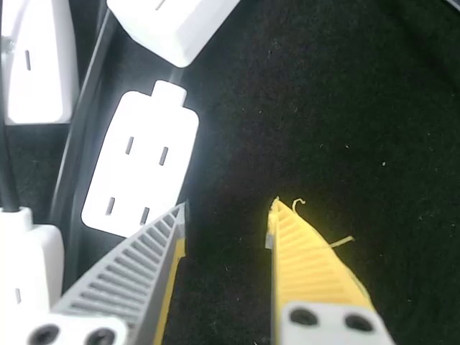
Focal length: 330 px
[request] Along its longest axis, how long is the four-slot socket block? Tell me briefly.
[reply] The true length of the four-slot socket block, not its pixel size, is 55 mm.
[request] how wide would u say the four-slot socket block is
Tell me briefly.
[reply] The real-world width of the four-slot socket block is close to 28 mm.
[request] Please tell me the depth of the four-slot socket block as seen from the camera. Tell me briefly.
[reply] Along the camera's viewing axis, the four-slot socket block is 109 mm out.
